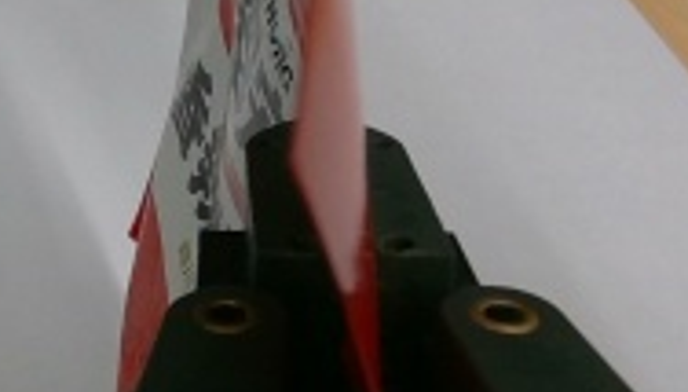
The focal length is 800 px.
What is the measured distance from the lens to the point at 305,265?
0.264 feet

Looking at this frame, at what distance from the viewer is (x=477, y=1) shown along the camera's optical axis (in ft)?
1.50

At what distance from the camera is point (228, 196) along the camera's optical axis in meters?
0.15

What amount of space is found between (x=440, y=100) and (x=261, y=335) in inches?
13.82

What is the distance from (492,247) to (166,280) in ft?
0.69

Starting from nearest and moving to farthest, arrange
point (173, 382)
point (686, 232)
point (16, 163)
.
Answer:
point (173, 382), point (16, 163), point (686, 232)

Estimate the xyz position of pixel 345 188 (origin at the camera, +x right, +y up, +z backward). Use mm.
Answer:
(0, 1, -83)

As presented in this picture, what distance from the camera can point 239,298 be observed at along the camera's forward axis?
0.248 ft

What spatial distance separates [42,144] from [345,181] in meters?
0.28

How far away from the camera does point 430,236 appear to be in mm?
85

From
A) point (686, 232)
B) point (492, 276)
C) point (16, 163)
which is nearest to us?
point (16, 163)

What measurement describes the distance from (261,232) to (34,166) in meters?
0.27

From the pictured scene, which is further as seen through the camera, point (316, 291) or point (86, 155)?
point (86, 155)

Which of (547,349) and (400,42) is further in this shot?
(400,42)

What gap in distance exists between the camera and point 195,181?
17.9cm

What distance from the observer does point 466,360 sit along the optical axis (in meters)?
0.07

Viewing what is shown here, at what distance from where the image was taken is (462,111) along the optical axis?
0.41 m

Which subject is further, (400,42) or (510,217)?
(400,42)

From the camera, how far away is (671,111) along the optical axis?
1.493 feet

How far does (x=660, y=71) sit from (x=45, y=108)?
338mm

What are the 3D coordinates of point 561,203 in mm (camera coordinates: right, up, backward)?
(103, -3, -400)

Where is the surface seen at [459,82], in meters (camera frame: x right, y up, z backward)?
(0.059, 0.060, -0.421)

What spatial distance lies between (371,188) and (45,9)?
1.062 ft
